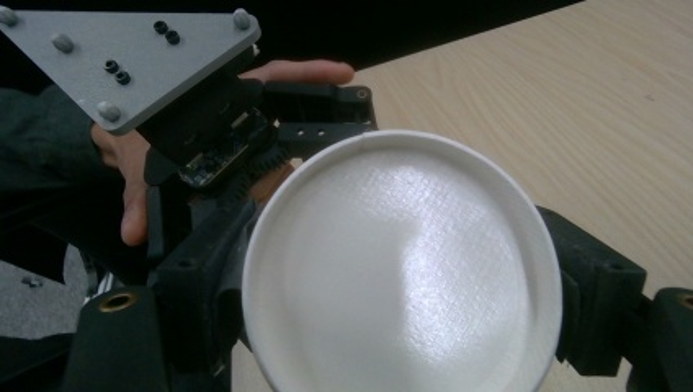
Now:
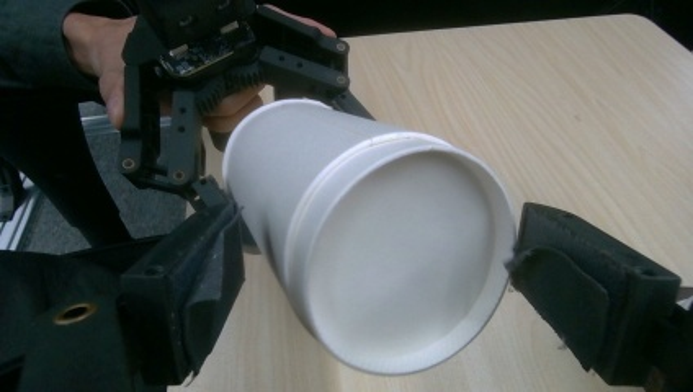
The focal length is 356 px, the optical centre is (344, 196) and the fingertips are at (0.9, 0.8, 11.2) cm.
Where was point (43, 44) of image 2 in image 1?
[77, 150]
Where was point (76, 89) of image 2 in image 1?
[111, 179]
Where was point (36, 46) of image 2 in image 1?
[73, 152]
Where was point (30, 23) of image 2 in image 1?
[65, 132]
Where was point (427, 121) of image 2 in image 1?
[469, 135]
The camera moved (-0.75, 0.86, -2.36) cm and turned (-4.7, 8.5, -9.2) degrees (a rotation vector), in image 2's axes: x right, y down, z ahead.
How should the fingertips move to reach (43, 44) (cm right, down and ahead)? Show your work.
Match in image 1: (77, 150)
Lens distortion: small
Corrected for the turn = (77, 150) rotated by (4.7, -8.5, 9.2) degrees = (-8, 58)
Shift in x = -8 - 43 = -51 px
Pixels from centre = -8 - 344 = -352 px
Depth = (focal length * move right - pixels from centre * move ahead) / shift = (356 * (-0.75) - (-352) * (-2.36)) / (-51) = (-267 - 830.72) / (-51) = -1097.72 / (-51) = 21.5 cm
Right of the camera: about -18.4 cm
Down from the camera: about -9.3 cm
Offset = (right, down, depth) - fingertips = (-18.4, -9.3, 21.5) - (0.9, 0.8, 11.2) = (-19.3, -10.1, 10.3) cm
If I closed now, would that point be between the fingertips? no
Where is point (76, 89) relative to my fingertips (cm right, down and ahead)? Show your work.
Match in image 1: (111, 179)
Lens distortion: small
Corrected for the turn = (111, 179) rotated by (4.7, -8.5, 9.2) degrees = (33, 99)
Shift in x = 33 - 76 = -43 px
Pixels from centre = 33 - 344 = -311 px
Depth = (focal length * move right - pixels from centre * move ahead) / shift = (356 * (-0.75) - (-311) * (-2.36)) / (-43) = (-267 - 733.96) / (-43) = -1000.96 / (-43) = 23.3 cm
Right of the camera: about -17.8 cm
Down from the camera: about -7.2 cm
Offset = (right, down, depth) - fingertips = (-17.8, -7.2, 23.3) - (0.9, 0.8, 11.2) = (-18.7, -8.0, 12.1) cm
If I closed now, would that point be between the fingertips? no
